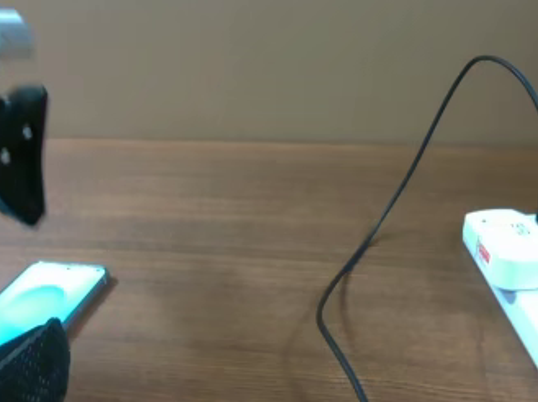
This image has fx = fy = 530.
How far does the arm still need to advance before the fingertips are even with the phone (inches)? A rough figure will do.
10 inches ahead.
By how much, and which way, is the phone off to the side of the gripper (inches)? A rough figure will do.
Should be 8 inches left.
